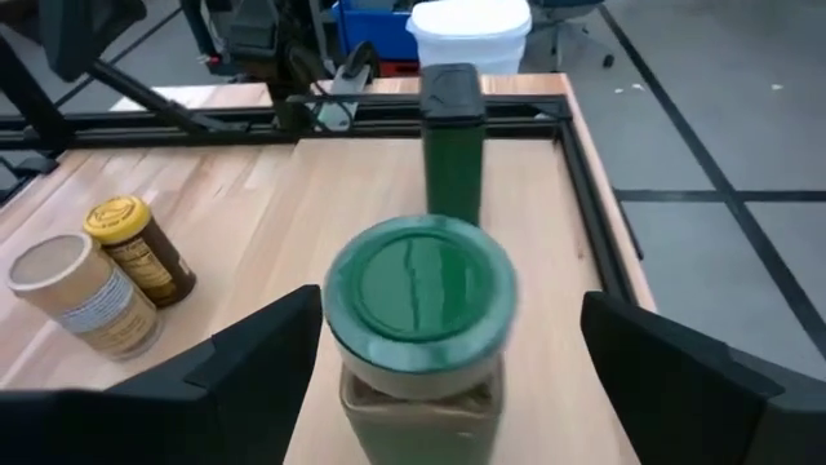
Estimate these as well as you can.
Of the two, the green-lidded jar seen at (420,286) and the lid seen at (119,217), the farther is the lid.
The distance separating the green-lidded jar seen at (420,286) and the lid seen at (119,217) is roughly 0.348 m.
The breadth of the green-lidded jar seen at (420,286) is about 0.041 m.
